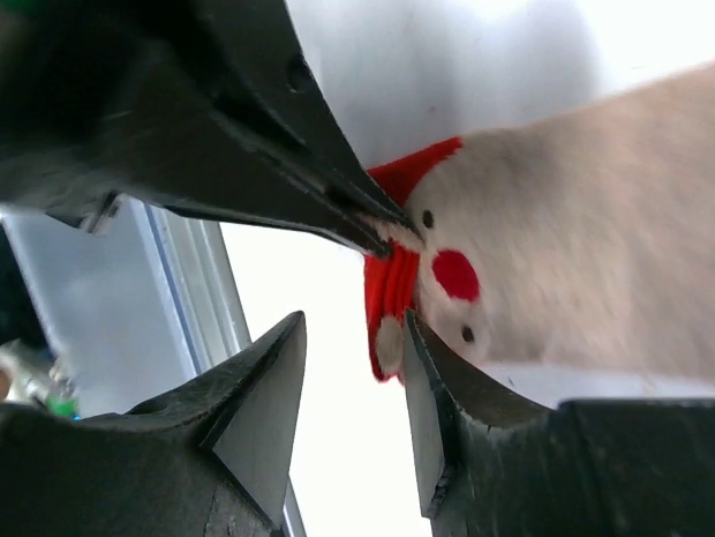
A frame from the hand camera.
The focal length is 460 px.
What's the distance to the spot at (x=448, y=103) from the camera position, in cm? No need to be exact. 15 cm
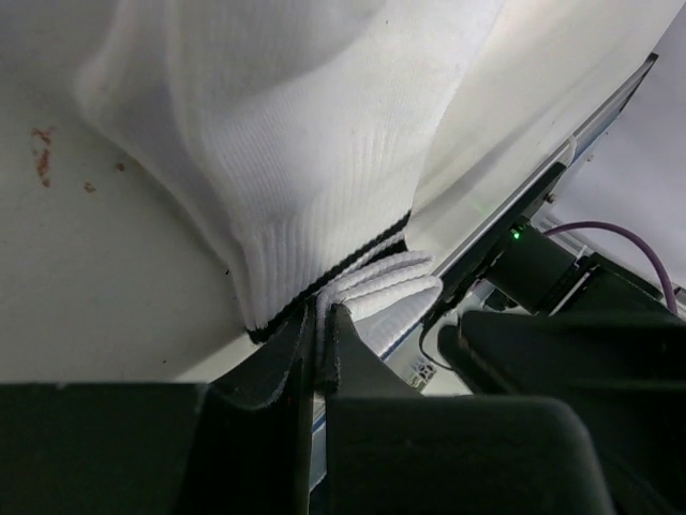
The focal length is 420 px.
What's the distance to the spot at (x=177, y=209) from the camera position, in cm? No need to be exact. 8 cm
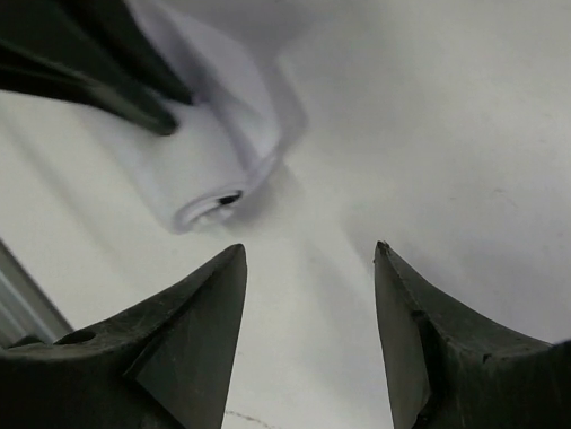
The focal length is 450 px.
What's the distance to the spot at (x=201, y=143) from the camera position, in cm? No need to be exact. 17 cm
